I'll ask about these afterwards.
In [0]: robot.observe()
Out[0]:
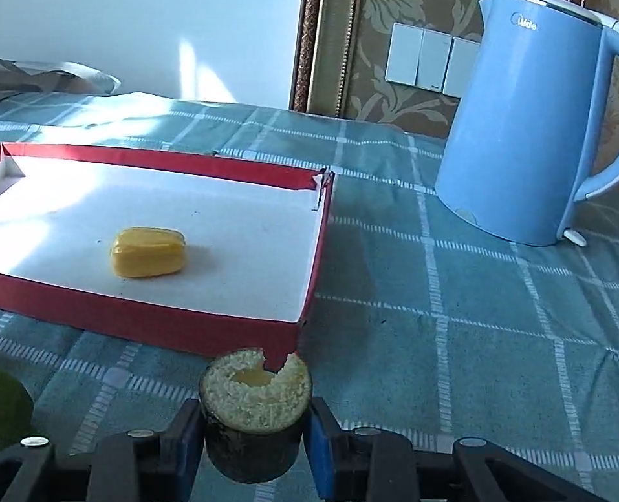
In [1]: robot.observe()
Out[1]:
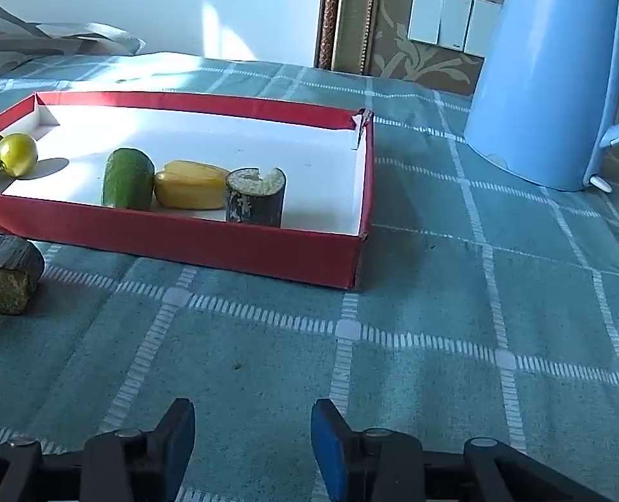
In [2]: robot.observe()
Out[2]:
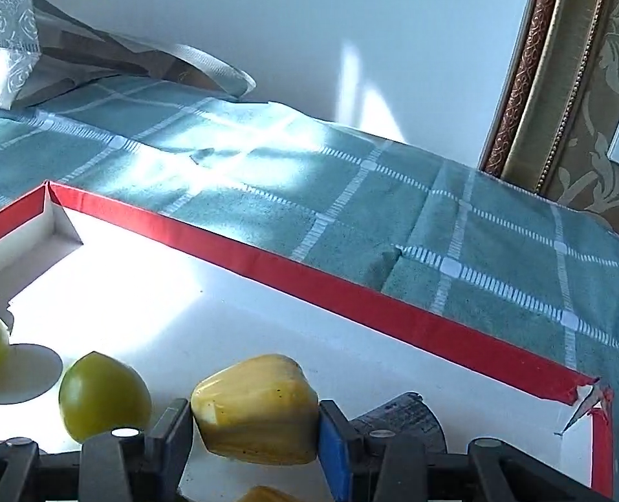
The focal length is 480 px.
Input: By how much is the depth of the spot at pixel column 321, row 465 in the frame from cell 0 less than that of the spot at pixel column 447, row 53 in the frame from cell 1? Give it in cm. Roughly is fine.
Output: 58 centimeters.
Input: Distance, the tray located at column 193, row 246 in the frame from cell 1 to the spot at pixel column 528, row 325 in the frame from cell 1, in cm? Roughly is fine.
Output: 20 centimeters.
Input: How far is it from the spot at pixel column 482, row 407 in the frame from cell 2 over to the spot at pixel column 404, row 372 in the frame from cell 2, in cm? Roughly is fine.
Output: 4 centimeters.
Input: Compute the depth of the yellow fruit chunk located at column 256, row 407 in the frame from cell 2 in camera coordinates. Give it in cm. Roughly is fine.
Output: 12 centimeters.
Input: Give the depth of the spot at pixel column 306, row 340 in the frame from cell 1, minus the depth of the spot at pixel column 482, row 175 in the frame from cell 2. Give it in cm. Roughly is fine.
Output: -22 centimeters.
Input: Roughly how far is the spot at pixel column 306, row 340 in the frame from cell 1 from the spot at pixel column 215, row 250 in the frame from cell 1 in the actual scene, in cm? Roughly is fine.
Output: 7 centimeters.
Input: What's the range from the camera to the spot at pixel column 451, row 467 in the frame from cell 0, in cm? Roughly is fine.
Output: 8 centimeters.
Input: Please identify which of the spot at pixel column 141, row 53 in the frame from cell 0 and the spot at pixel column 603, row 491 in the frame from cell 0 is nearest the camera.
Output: The spot at pixel column 603, row 491 in the frame from cell 0.
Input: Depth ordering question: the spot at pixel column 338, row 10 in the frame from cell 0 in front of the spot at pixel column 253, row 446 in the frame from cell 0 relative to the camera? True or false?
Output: False.
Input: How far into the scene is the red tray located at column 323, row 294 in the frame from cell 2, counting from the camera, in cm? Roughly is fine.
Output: 22 centimeters.
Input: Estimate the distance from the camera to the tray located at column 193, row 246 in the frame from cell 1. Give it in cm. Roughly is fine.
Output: 26 centimeters.
